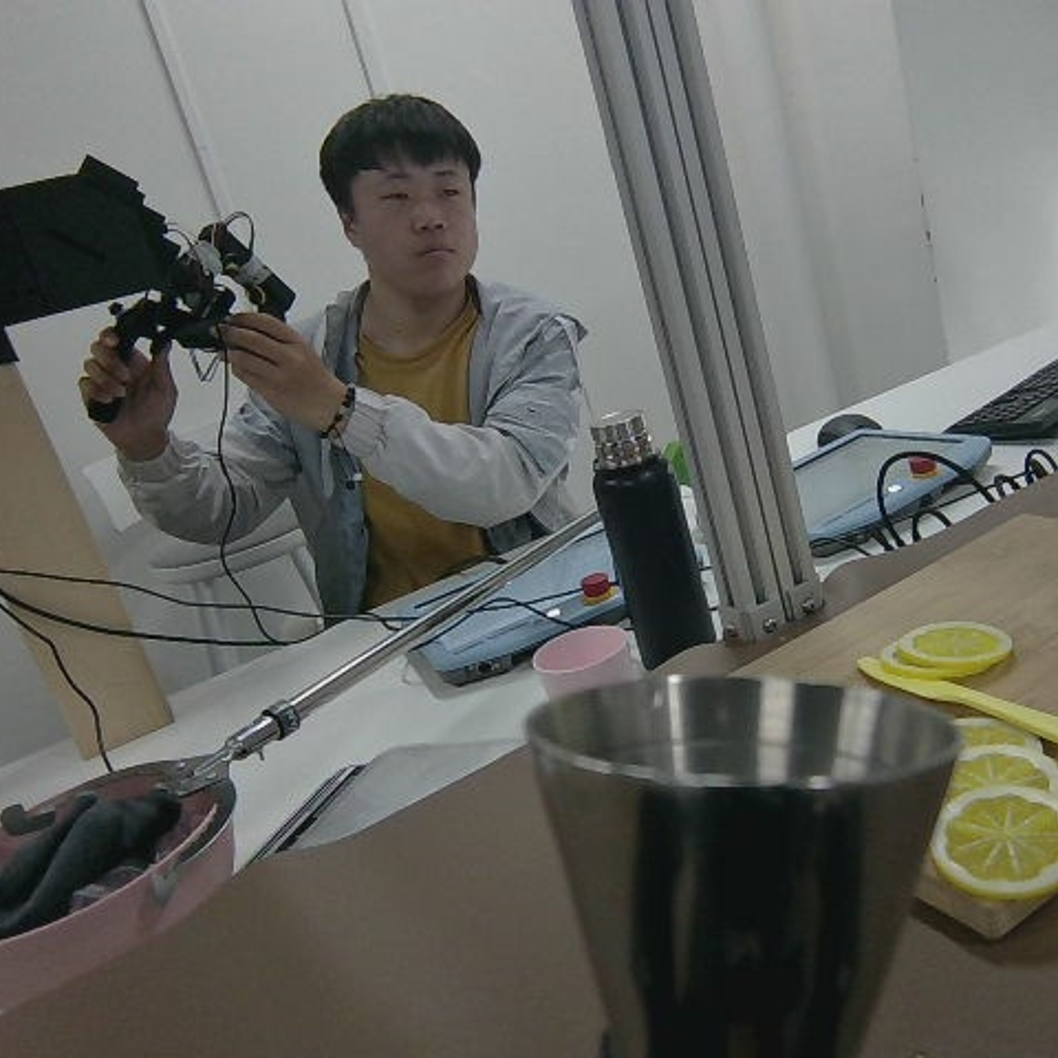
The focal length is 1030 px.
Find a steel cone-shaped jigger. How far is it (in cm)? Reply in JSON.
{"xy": [741, 821], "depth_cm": 15.4}
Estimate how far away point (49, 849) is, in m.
0.65
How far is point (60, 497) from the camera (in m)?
1.00
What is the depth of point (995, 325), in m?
2.57
